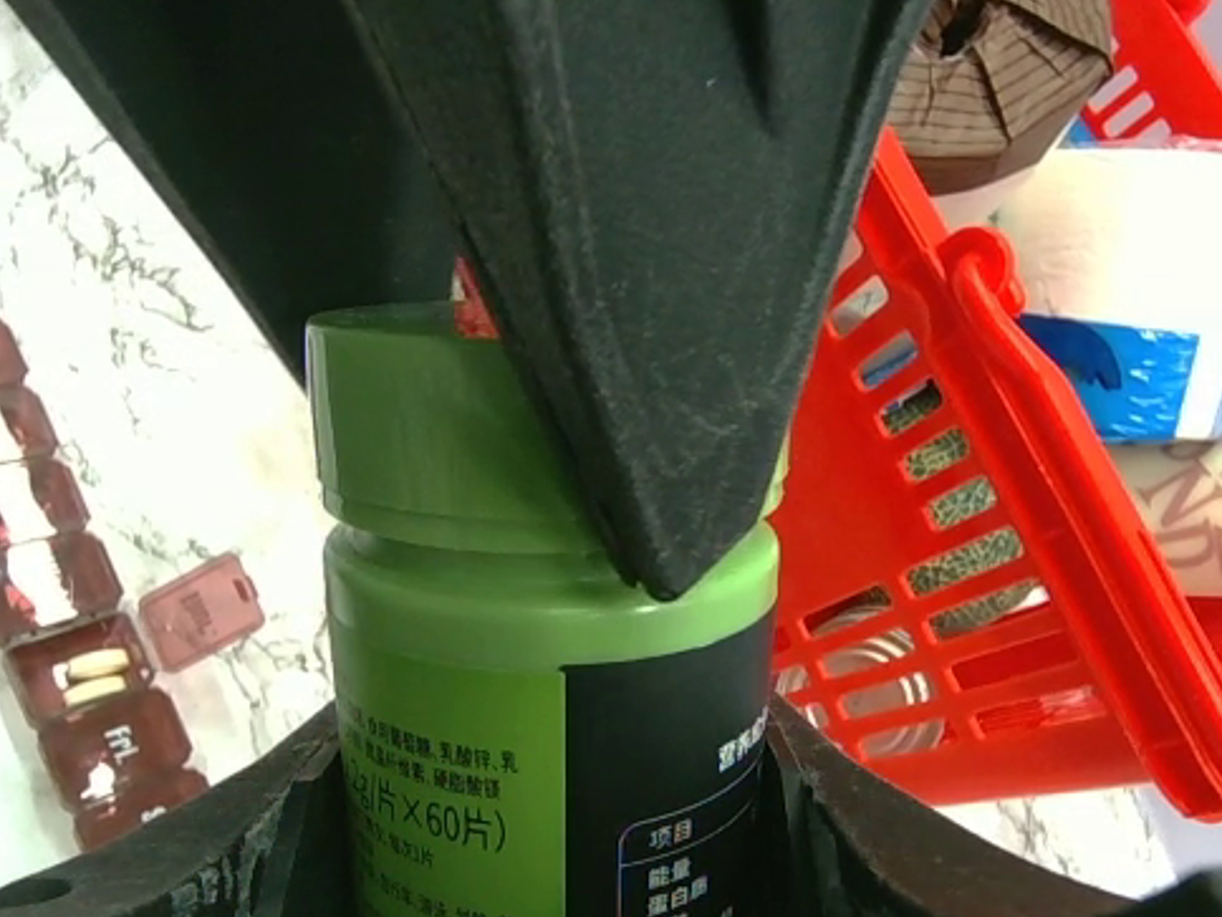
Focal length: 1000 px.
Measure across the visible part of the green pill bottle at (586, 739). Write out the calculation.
Real span ≈ 4.4 cm
Edges: (343, 759), (763, 725)
Span in the image = √((763 − 343)² + (759 − 725)²) = 421 px
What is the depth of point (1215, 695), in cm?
22.4
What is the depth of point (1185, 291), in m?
0.362
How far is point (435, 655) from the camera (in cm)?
8.9
